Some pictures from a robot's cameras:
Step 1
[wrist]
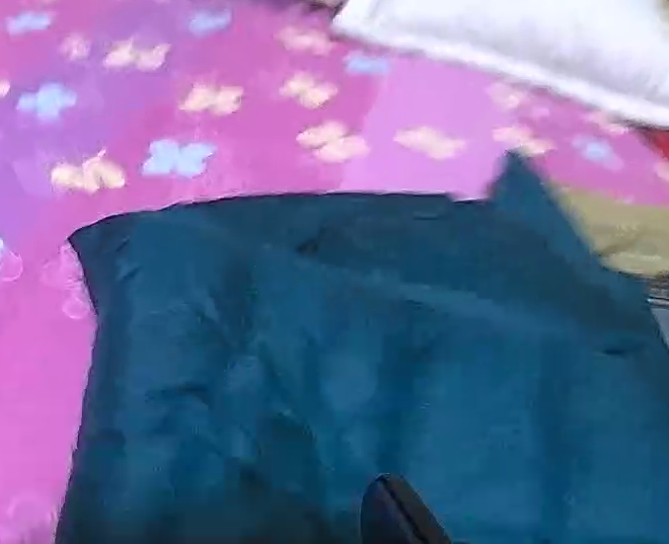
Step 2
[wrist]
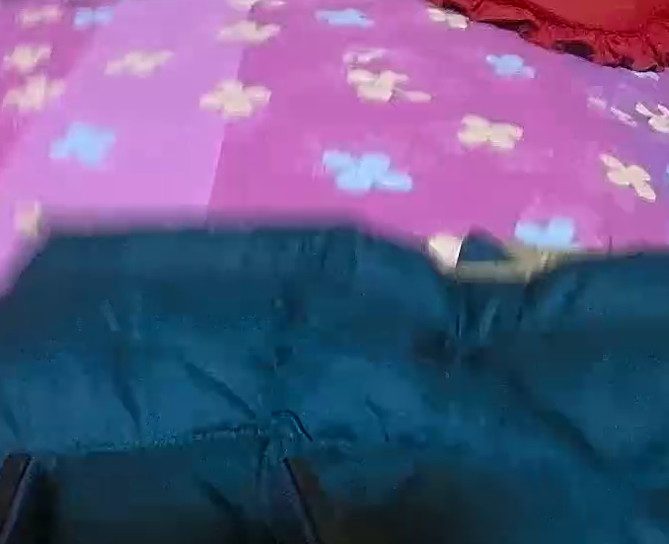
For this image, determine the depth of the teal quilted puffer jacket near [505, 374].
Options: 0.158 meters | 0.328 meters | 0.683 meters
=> 0.158 meters
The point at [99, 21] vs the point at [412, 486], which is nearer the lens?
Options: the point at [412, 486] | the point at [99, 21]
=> the point at [412, 486]
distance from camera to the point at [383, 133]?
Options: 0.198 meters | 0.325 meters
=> 0.325 meters
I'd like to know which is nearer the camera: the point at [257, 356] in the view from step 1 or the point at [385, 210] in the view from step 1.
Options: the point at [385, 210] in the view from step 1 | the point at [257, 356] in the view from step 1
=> the point at [257, 356] in the view from step 1
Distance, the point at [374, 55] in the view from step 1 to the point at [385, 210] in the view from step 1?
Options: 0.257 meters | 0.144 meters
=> 0.257 meters
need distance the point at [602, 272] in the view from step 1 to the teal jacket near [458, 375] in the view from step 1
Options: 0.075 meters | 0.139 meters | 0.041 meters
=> 0.139 meters
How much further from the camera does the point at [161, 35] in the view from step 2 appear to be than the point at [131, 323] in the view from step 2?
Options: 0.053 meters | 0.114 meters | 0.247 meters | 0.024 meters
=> 0.247 meters
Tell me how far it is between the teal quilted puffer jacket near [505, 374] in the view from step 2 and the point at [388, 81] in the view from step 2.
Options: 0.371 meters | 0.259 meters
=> 0.259 meters
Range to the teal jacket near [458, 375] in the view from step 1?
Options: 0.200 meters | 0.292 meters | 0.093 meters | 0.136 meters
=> 0.200 meters
